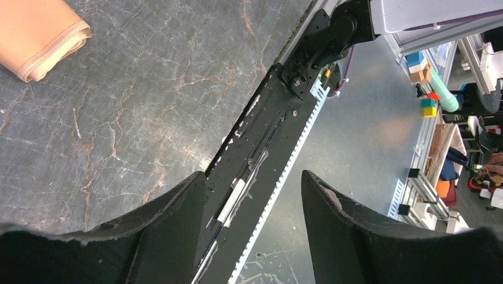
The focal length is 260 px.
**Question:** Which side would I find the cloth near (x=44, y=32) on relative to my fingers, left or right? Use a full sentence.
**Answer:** Relative to the gripper, the cloth near (x=44, y=32) is on the left.

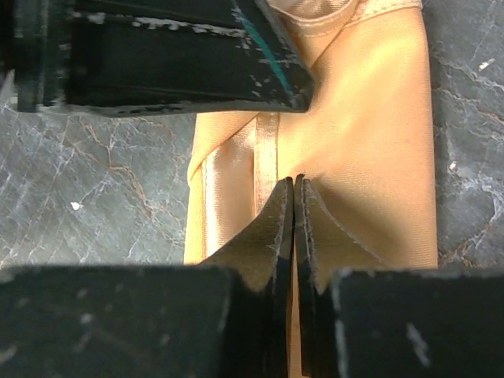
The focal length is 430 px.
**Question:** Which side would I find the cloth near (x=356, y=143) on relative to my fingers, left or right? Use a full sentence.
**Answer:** Relative to the gripper, the cloth near (x=356, y=143) is on the right.

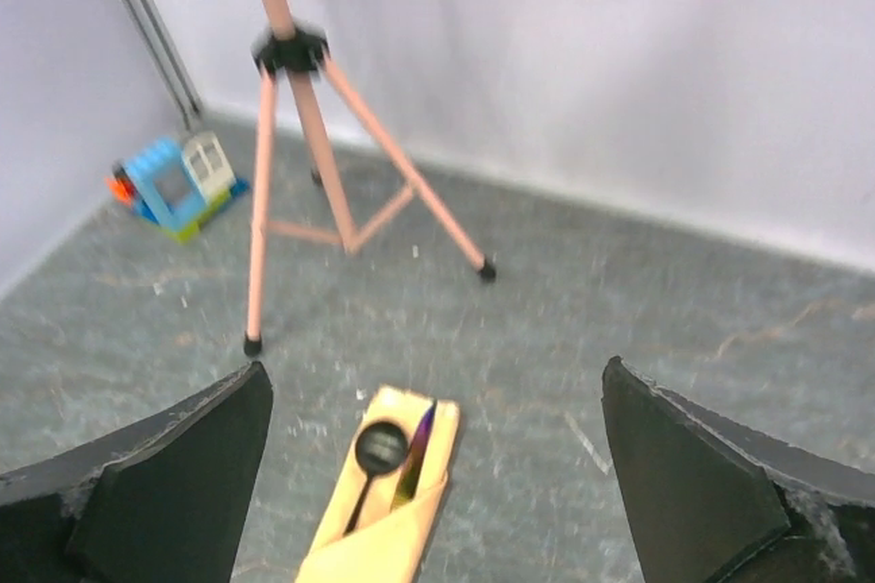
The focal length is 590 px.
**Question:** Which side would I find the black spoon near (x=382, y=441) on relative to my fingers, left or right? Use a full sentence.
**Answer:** Relative to the gripper, the black spoon near (x=382, y=441) is on the left.

